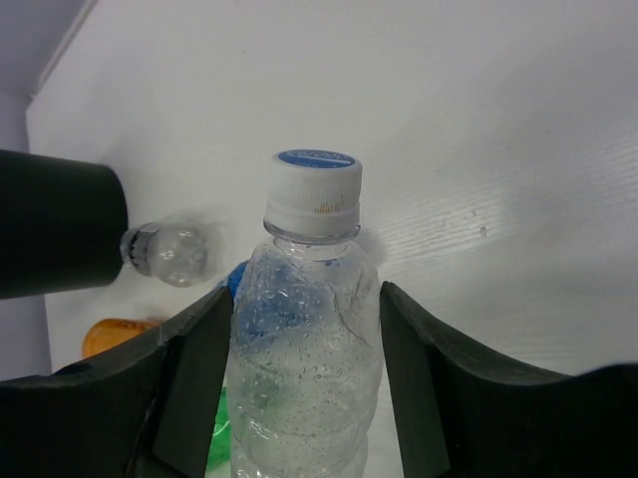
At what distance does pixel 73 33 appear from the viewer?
64.3 centimetres

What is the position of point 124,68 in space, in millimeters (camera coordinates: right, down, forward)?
(-260, -230, 516)

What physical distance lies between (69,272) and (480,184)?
480mm

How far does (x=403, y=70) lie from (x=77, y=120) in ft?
1.932

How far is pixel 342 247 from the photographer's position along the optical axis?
0.129 metres

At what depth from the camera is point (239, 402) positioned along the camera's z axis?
5.40 inches

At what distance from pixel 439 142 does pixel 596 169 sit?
84 mm

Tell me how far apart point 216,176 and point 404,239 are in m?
0.213

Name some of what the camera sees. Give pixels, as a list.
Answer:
- clear unlabelled plastic bottle (303, 349)

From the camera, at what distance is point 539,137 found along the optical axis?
0.673 ft

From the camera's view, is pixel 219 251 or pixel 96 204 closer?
pixel 219 251

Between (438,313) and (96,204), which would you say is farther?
(96,204)

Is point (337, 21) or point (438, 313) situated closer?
point (438, 313)

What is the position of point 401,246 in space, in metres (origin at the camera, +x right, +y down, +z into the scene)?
(0.053, 0.003, 0.259)

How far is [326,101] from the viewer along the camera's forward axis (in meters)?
0.297

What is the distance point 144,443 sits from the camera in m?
0.072

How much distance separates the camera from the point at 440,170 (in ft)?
0.789

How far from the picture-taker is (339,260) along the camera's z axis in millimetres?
129
